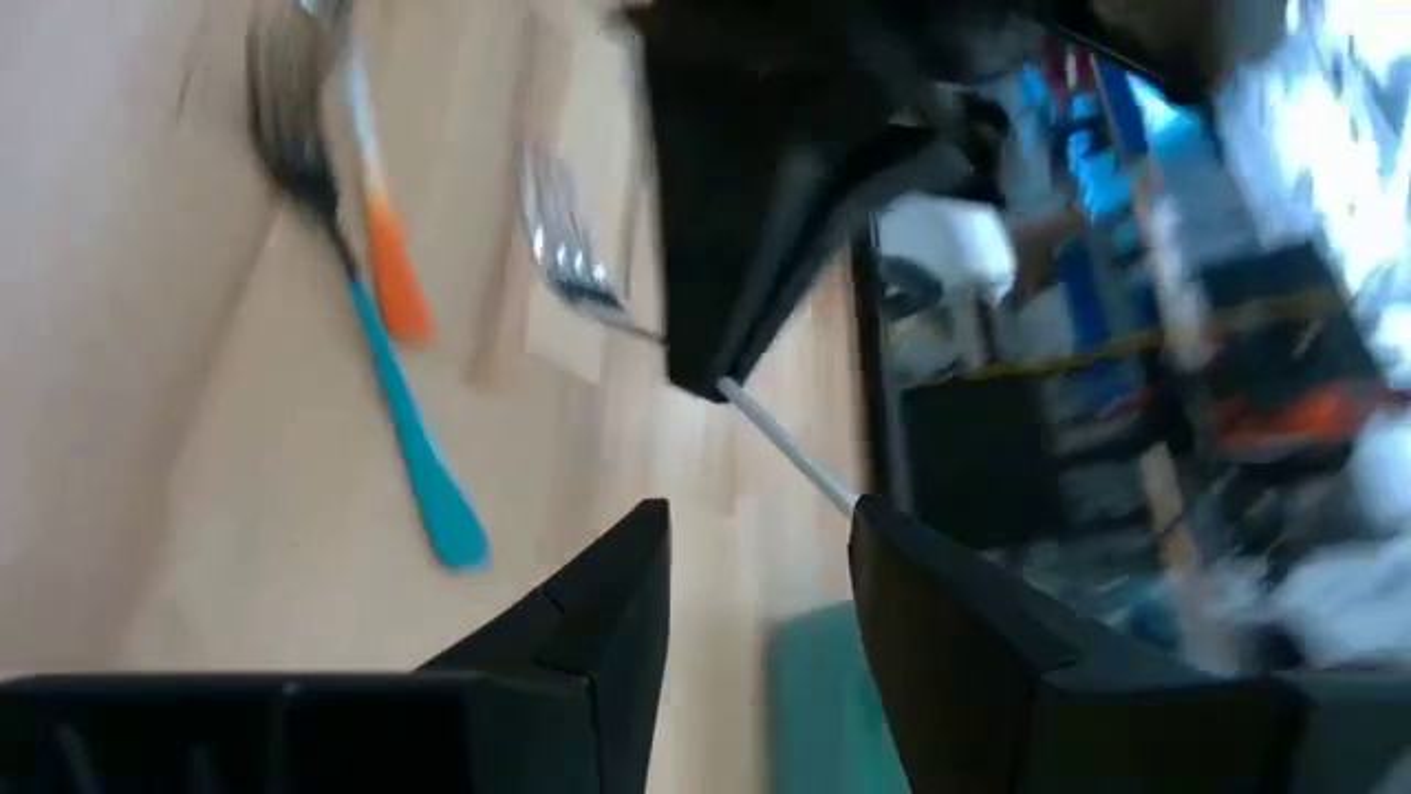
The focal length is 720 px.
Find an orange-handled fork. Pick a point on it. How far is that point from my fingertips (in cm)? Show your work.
Where the fingertips would meet: pixel (770, 524), depth: about 10.9 cm
Orange-handled fork: pixel (404, 307), depth: about 23.7 cm
Forward = object depth - fingertip depth = 23.7 - 10.9 = 12.8 cm
Right of the fingertips: about -10.9 cm
Down from the fingertips: about -5.0 cm
Total distance = sqrt(forward^2 + right^2 + down^2) = sqrt(12.8^2 + (-10.9)^2 + (-5.0)^2) = 17.5 cm
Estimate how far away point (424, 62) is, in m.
0.27
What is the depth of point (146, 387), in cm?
17.4
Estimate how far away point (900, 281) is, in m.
0.58
